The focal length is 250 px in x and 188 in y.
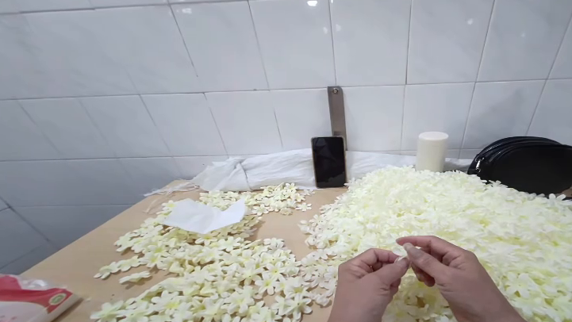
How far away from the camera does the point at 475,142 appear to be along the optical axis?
523 millimetres

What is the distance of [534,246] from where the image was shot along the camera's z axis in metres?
0.22

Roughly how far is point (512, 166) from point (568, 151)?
0.12 metres

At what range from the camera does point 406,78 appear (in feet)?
1.66

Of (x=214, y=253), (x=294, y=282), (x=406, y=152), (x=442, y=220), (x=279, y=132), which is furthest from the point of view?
(x=279, y=132)

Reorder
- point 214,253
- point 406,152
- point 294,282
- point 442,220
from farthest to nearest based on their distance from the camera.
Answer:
point 406,152, point 214,253, point 294,282, point 442,220

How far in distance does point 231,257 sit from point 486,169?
496 millimetres

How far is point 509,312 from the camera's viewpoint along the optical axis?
0.489 ft

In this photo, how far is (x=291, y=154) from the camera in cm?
63.5

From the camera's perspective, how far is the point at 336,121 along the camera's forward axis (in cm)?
59.7

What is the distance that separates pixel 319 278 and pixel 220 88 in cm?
55.7

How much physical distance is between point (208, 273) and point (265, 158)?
364 mm

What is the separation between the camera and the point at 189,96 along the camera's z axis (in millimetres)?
670

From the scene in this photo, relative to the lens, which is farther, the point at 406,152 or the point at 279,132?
the point at 279,132

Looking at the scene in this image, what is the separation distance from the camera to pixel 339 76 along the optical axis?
54.6cm

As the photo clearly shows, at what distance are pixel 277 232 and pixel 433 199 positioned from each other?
0.29 meters

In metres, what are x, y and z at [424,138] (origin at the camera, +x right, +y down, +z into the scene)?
(0.286, -0.065, 0.476)

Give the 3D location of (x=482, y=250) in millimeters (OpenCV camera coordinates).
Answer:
(233, 143, 241)

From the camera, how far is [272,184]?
633 mm

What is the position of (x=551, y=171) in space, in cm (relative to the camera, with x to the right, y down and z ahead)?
(53.0, 2.4, 38.5)

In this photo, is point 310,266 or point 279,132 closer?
point 310,266

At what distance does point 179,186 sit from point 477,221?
671mm
